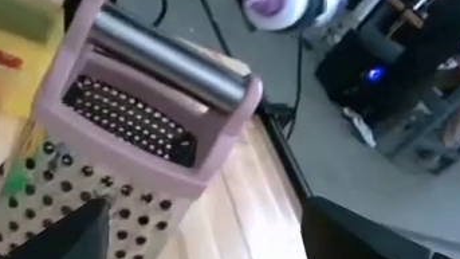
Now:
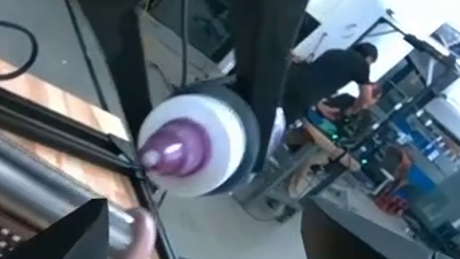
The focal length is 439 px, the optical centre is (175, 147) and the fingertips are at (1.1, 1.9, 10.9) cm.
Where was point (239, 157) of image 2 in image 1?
[303, 5]
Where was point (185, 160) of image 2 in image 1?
[269, 2]
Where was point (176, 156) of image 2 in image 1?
out of view
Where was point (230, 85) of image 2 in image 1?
out of view
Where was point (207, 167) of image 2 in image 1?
[283, 10]
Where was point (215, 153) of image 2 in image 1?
[288, 1]
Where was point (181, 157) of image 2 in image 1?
[267, 0]
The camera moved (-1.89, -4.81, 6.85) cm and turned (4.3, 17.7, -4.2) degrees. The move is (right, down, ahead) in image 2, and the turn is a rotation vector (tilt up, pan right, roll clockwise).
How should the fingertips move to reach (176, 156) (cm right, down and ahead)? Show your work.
Same point in image 1: out of view, so can't triangulate
Estimated depth ≈ 10.6 cm
Right of the camera = (x − centre x) × depth ÷ focal length = (176 − 175) × 10.6 ÷ 439 = 0.0 cm
Down from the camera = (y − centre y) × depth ÷ focal length = (156 − 147) × 10.6 ÷ 439 = 0.2 cm
From the fingertips = (right, down, depth) − fingertips = (0.0, 0.2, 10.6) − (1.1, 1.9, 10.9) = (-1.1, -1.7, -0.3) cm
Between the fingers? maybe
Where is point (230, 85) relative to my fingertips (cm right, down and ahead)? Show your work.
Same point in image 1: out of view, so can't triangulate
Estimated depth ≈ 14.1 cm
Right of the camera = (x − centre x) × depth ÷ focal length = (230 − 175) × 14.1 ÷ 439 = 1.8 cm
Down from the camera = (y − centre y) × depth ÷ focal length = (85 − 147) × 14.1 ÷ 439 = -2.0 cm
From the fingertips = (right, down, depth) − fingertips = (1.8, -2.0, 14.1) − (1.1, 1.9, 10.9) = (0.7, -3.9, 3.2) cm
Between the fingers? no
